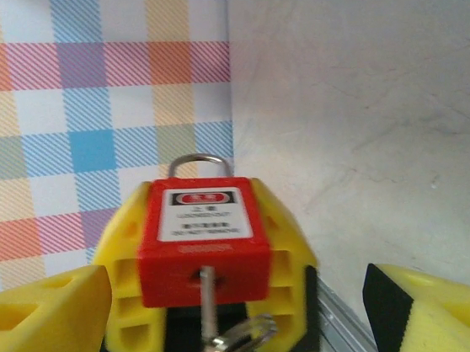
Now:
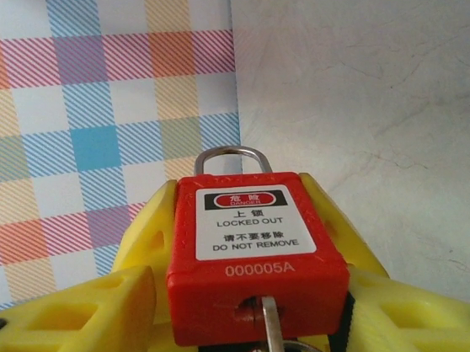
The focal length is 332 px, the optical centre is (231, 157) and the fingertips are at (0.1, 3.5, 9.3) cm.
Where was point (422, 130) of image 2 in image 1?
[391, 147]
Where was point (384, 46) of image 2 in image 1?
[361, 70]
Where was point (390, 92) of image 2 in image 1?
[366, 111]
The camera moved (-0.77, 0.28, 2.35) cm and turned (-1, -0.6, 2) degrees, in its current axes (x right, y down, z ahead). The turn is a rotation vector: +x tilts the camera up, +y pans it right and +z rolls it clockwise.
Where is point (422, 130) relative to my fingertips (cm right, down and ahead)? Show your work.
Match in image 1: (391, 147)
Lens distortion: small
With the camera's turn undone = (391, 147) rotated by (1, 0.6, -2) degrees = (395, 135)
Shift in x = 395 − 422 = -27 px
Pixels from centre = 395 − 231 = 164 px
Depth = (focal length × move right − pixels from centre × move ahead) / shift = (332 × (-0.77) − 164 × 2.35) / (-27) = (-255.64 − 385.4) / (-27) = -641.04 / (-27) = 23.7 cm
Right of the camera = (x − centre x) × depth / focal length = (422 − 231) × 23.7 / 332 = 13.6 cm
Down from the camera = (y − centre y) × depth / focal length = (130 − 157) × 23.7 / 332 = -1.9 cm
Offset = (right, down, depth) − fingertips = (13.6, -1.9, 23.7) − (0.1, 3.5, 9.3) = (13.5, -5.4, 14.4) cm
Would the fingertips close on that exact spot? no
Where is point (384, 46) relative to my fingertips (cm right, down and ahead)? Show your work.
Match in image 1: (361, 70)
Lens distortion: small
With the camera's turn undone = (361, 70) rotated by (1, 0.6, -2) degrees = (362, 59)
Shift in x = 362 − 384 = -22 px
Pixels from centre = 362 − 231 = 131 px
Depth = (focal length × move right − pixels from centre × move ahead) / shift = (332 × (-0.77) − 131 × 2.35) / (-22) = (-255.64 − 307.85) / (-22) = -563.49 / (-22) = 25.6 cm
Right of the camera = (x − centre x) × depth / focal length = (384 − 231) × 25.6 / 332 = 11.8 cm
Down from the camera = (y − centre y) × depth / focal length = (46 − 157) × 25.6 / 332 = -8.6 cm
Offset = (right, down, depth) − fingertips = (11.8, -8.6, 25.6) − (0.1, 3.5, 9.3) = (11.7, -12.1, 16.3) cm
Would the fingertips close on that exact spot? no
